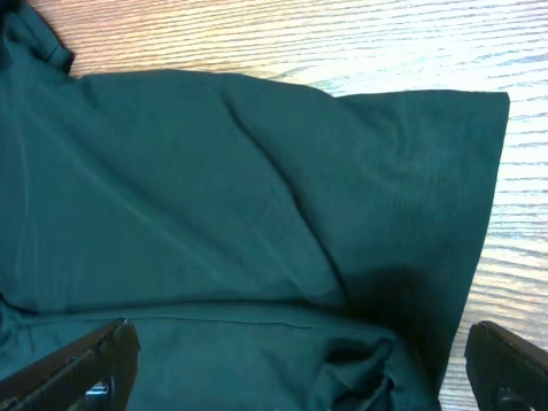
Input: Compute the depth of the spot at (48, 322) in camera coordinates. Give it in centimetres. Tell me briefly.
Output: The spot at (48, 322) has a depth from the camera of 35.3 cm.
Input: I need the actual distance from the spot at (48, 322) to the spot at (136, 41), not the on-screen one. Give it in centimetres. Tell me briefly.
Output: As the crow flies, the spot at (48, 322) to the spot at (136, 41) is 26.4 cm.
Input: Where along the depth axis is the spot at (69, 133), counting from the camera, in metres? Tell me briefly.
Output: The spot at (69, 133) sits 0.348 m from the camera.
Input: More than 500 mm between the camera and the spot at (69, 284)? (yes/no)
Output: No
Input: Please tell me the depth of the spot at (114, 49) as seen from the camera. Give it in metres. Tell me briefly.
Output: Relative to the camera, the spot at (114, 49) sits at a depth of 0.340 m.
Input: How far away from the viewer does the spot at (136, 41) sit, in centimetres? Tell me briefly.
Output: From the viewpoint of this photo, the spot at (136, 41) is 33.2 cm away.
